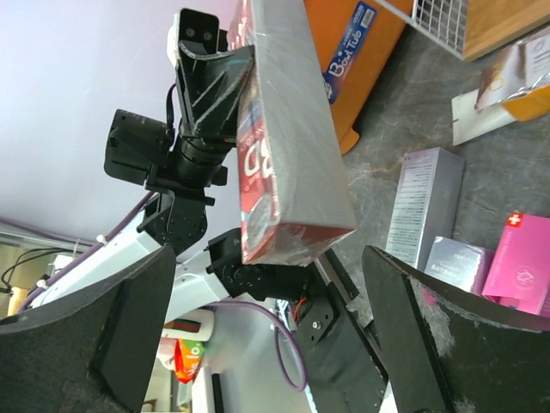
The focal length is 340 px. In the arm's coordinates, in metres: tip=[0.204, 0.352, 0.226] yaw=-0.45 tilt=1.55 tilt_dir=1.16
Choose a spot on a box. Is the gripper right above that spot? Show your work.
Box: at (430, 180)
Spot straight below the gripper: (539, 327)
Offset right in the image ≈ -0.011 m
Offset up in the image ≈ 0.129 m
Image right, in the arm's axes = (cos(yaw), sin(yaw)) = (cos(-0.45), sin(-0.45)) = (0.900, -0.435)
Image up, in the arm's axes = (-sin(yaw), cos(yaw)) = (0.435, 0.900)
Move = offset right × image right + offset up × image up = -0.011 × (0.900, -0.435) + 0.129 × (0.435, 0.900) = (0.046, 0.121) m
Target = tip + move = (0.204, 0.352) + (0.046, 0.121) = (0.250, 0.473) m
Length of the move = √(0.046² + 0.121²) = 0.129 m
Lined up (within 0.02 m)? 0.129 ≥ 0.02, so no
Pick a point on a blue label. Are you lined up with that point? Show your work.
Blue label: at (363, 16)
Spot straight below the gripper: (539, 327)
Offset right in the image ≈ 0.015 m, ignoring height (the point only appears left of the landing spot because of the viewpoint)
Offset up in the image ≈ 0.347 m
Image right, in the arm's axes = (cos(yaw), sin(yaw)) = (cos(-0.45), sin(-0.45)) = (0.900, -0.435)
Image up, in the arm's axes = (-sin(yaw), cos(yaw)) = (0.435, 0.900)
Move = offset right × image right + offset up × image up = 0.015 × (0.900, -0.435) + 0.347 × (0.435, 0.900) = (0.164, 0.306) m
Target = tip + move = (0.204, 0.352) + (0.164, 0.306) = (0.368, 0.658) m
Length of the move = √(0.164² + 0.306²) = 0.347 m
Lined up (within 0.02 m)? 0.347 ≥ 0.02, so no
